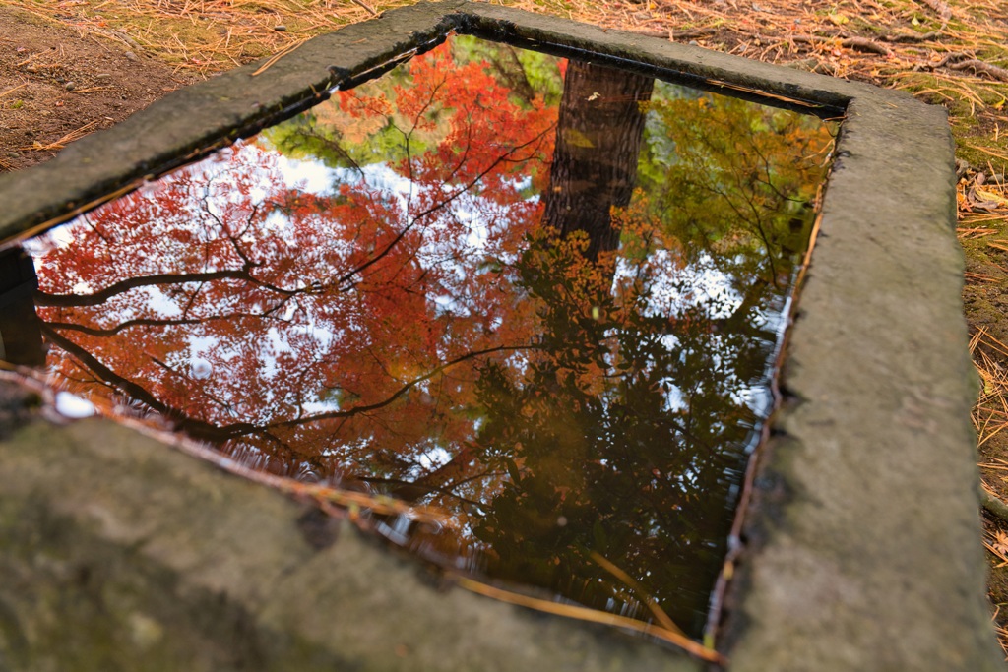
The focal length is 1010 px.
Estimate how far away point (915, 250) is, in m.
0.594
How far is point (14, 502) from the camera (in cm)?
39.9
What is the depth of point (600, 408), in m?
0.544
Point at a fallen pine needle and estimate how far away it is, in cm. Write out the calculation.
Pixel: (592, 617)
Opposite edges: (455, 579), (724, 659)
Apparent size = √((724 − 455)² + (659 − 579)²) = 281 px
Actual size ≈ 11.0 cm
Depth = focal length × actual size ÷ apparent size = 1010 × 11.0 ÷ 281 = 39.5 cm
